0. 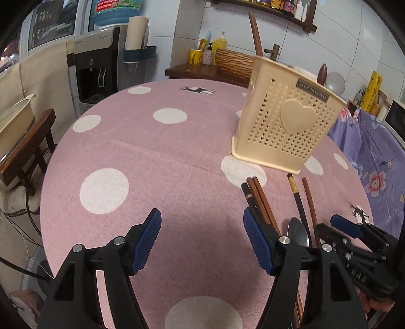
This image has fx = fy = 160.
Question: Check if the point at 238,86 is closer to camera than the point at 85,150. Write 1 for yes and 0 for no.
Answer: 0

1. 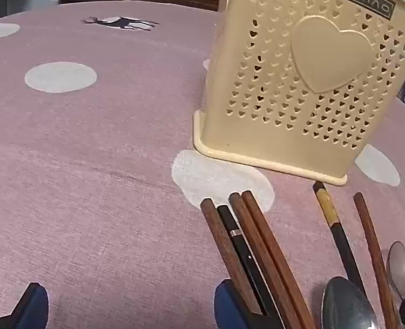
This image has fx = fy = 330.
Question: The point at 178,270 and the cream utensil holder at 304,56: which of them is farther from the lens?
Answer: The cream utensil holder at 304,56.

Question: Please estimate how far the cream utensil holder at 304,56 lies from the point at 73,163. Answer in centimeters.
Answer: 16.1 centimetres.

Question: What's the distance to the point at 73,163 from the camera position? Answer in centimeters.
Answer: 20.2 centimetres.

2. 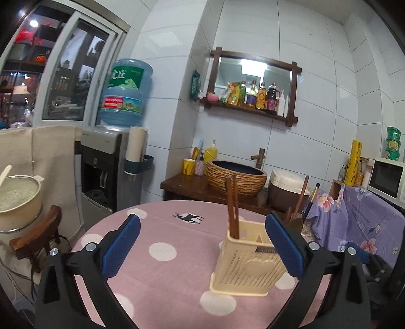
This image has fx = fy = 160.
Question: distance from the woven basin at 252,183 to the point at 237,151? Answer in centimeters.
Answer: 44.6 centimetres.

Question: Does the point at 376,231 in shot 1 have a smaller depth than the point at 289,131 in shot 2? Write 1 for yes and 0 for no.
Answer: 1

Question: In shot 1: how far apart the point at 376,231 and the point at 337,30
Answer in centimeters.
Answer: 14.8 centimetres.

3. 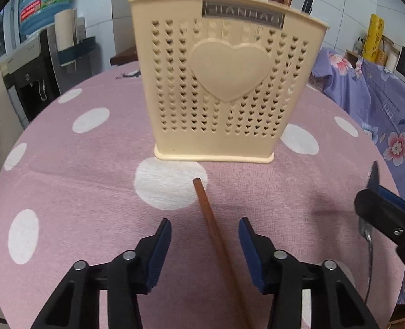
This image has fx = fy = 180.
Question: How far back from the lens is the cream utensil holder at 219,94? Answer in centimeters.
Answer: 12.5 centimetres.

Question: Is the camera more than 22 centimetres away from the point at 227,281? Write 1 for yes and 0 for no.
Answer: 0

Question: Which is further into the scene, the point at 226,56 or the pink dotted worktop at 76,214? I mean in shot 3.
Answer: The pink dotted worktop at 76,214.

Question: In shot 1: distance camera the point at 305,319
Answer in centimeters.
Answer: 15.3 centimetres.

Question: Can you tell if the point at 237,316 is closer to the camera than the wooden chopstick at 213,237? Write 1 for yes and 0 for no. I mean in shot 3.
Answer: 1

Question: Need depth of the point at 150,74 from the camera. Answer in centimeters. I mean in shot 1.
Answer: 32.5 centimetres.

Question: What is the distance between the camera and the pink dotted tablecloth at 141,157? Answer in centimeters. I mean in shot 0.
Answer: 20.9 centimetres.

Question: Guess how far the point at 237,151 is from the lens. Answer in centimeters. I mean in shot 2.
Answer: 118.3 centimetres.

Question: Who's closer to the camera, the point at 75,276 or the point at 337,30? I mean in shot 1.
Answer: The point at 75,276.

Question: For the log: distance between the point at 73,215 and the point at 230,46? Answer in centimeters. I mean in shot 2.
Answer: 179.8 centimetres.

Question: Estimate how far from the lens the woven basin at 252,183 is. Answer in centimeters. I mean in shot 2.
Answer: 78.9 centimetres.

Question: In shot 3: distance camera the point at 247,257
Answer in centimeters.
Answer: 8.7 centimetres.

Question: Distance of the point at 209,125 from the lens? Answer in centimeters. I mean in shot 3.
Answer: 15.1 centimetres.

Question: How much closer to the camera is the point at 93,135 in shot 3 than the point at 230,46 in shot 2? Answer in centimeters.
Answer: 82.4 centimetres.

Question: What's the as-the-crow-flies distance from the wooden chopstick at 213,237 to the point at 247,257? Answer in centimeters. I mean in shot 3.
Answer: 4.5 centimetres.

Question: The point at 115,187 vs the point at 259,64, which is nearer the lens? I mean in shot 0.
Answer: The point at 259,64.

